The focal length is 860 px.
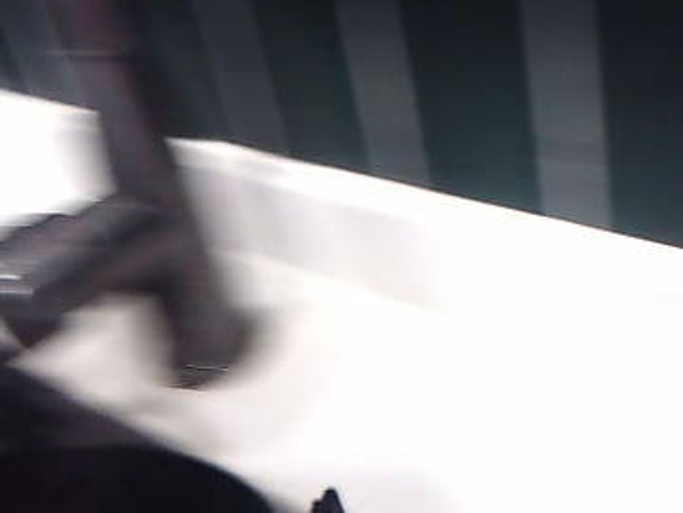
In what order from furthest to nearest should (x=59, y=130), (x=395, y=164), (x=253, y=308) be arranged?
(x=59, y=130), (x=253, y=308), (x=395, y=164)

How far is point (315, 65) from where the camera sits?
1.183 feet

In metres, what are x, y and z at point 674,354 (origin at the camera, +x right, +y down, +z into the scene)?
(0.117, 0.034, 0.304)

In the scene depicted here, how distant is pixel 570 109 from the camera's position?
29.1 centimetres

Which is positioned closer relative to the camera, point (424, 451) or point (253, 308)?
point (424, 451)

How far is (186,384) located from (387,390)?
0.086 meters

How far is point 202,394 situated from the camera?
0.367m

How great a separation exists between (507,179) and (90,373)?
202 mm

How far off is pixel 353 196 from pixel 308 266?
0.054m

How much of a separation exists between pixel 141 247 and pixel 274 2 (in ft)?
0.387

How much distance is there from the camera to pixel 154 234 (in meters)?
0.321

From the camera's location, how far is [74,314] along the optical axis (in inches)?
12.26

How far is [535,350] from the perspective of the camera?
345 mm

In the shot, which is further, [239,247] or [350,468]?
[239,247]

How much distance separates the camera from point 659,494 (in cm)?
28.6

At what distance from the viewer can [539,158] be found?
31.2 cm

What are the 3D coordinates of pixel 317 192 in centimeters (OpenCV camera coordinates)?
(-1.1, -2.9, 38.6)

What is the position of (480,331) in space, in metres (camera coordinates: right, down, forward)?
(0.058, 0.031, 0.361)

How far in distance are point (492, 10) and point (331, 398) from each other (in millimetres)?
164

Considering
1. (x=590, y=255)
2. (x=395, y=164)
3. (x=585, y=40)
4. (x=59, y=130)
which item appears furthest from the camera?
(x=59, y=130)

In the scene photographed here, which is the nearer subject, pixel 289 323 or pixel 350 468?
pixel 350 468

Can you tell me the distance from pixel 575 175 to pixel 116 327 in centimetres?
22.8

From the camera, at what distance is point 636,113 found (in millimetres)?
276
